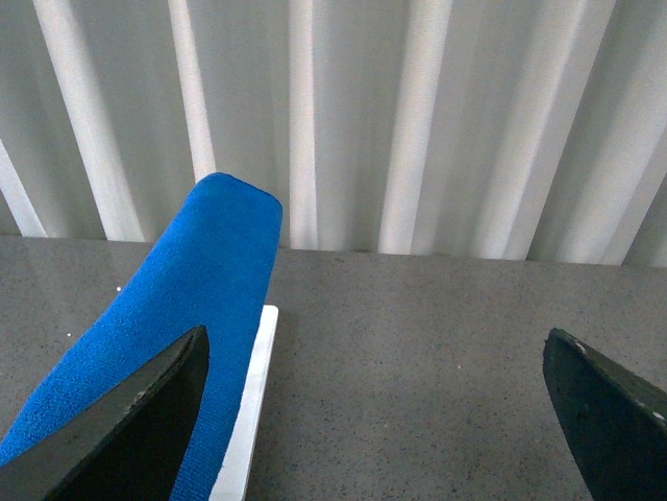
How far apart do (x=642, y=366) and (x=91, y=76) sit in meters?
0.76

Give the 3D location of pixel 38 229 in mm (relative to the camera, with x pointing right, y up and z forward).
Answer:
(-478, 45, 668)

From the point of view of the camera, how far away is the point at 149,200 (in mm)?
654

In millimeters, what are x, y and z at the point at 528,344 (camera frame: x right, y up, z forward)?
(238, -107, 502)

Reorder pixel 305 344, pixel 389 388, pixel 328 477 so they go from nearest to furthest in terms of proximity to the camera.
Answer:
pixel 328 477 → pixel 389 388 → pixel 305 344

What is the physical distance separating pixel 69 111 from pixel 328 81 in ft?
1.17

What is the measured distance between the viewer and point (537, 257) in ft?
2.35

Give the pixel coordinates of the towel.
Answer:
(199, 303)

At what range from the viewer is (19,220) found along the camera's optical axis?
667 mm

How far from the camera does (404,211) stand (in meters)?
0.63

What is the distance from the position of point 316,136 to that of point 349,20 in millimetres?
144

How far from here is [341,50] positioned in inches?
20.31

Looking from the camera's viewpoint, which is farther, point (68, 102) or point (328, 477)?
point (68, 102)

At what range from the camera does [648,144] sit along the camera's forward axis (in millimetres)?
556

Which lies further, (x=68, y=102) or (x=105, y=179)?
(x=105, y=179)

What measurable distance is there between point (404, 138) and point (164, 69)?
1.119ft

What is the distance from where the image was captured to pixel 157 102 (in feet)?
1.94

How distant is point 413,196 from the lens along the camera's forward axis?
2.022 ft
